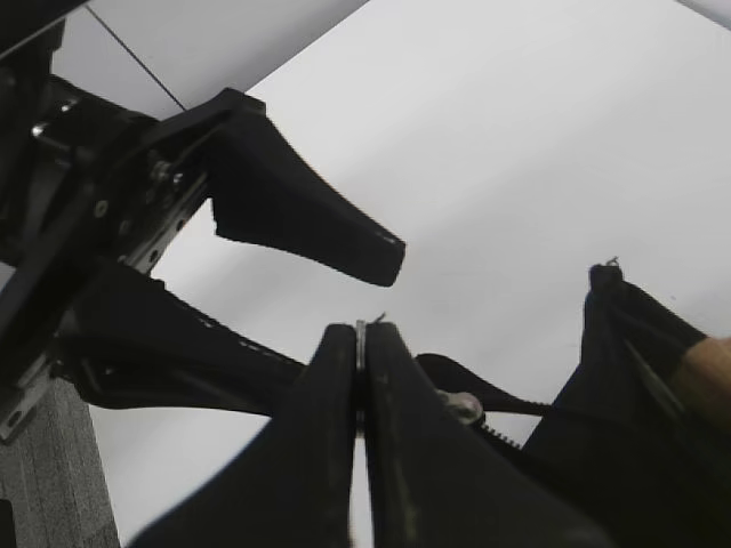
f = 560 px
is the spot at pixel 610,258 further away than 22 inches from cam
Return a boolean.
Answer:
false
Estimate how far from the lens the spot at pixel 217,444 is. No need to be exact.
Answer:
41 centimetres or so.
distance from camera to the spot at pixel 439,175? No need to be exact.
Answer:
Its depth is about 44 centimetres.
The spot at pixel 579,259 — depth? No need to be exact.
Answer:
The spot at pixel 579,259 sits about 37 centimetres away.
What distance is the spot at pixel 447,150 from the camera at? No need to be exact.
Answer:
Roughly 45 centimetres from the viewpoint.
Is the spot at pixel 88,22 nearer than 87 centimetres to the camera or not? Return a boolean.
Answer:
true
